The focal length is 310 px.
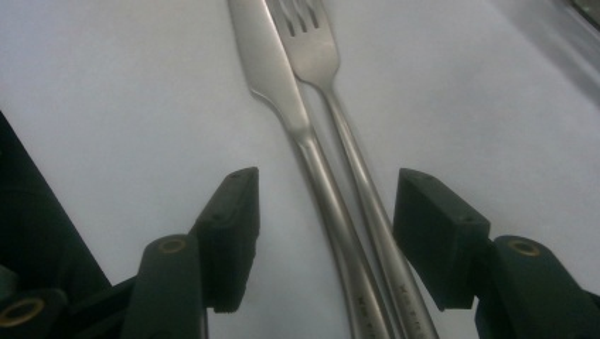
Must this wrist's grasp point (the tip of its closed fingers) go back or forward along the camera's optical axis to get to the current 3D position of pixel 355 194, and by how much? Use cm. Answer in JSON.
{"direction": "forward", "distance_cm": 2.5}

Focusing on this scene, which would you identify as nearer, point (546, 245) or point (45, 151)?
point (546, 245)

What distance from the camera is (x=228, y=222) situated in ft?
0.23

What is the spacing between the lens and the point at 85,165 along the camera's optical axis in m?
0.15

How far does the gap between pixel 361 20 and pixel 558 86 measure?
3.66 inches

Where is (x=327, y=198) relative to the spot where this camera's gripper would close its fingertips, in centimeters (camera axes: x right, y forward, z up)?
(0.4, 2.4, -0.6)

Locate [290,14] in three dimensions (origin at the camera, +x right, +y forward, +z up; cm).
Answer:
(-0.4, 14.9, 7.5)

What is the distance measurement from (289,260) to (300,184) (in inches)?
1.34

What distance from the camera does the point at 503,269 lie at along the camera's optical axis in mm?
61

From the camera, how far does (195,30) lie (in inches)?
5.96

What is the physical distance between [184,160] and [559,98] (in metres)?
0.17

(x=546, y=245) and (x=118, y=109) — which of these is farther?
(x=118, y=109)

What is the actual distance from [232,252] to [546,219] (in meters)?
0.13

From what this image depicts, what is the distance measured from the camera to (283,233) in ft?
0.45

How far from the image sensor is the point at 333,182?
138 millimetres

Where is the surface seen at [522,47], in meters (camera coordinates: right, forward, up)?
(0.102, 0.139, 0.056)

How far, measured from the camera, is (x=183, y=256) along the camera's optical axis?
6.4cm

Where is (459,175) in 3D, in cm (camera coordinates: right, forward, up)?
(7.0, 13.5, -0.3)

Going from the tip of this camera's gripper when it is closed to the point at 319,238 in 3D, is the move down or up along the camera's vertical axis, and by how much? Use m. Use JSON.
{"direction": "down", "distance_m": 0.024}

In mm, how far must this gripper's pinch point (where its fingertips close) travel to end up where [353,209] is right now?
31

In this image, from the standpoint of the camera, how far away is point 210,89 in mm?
147

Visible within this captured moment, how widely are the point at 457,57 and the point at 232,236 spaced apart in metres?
0.13

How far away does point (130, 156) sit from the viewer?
14.6 cm

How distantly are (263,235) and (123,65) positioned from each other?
10.9cm
